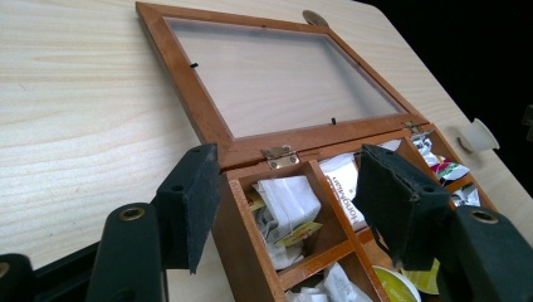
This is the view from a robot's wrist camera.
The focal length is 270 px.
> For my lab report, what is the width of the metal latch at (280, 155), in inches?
I'd estimate 0.6 in.
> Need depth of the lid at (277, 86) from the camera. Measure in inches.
It's about 11.6 in away.
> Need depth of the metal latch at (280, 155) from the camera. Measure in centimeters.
The camera is 18.0 cm from the metal latch at (280, 155).
